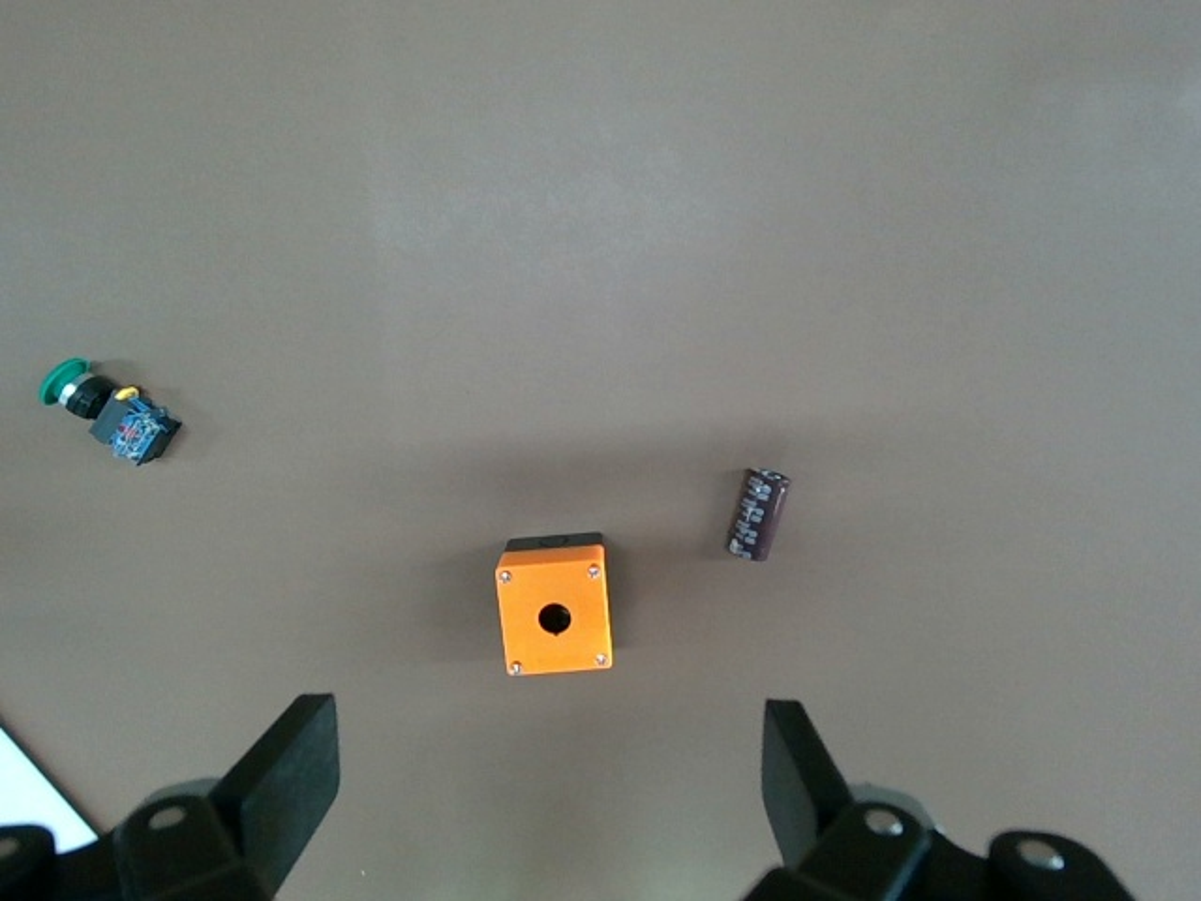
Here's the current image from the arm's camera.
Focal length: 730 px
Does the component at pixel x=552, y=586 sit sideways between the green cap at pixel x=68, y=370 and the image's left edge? No
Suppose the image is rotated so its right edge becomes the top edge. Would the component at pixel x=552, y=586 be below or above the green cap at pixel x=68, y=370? Above
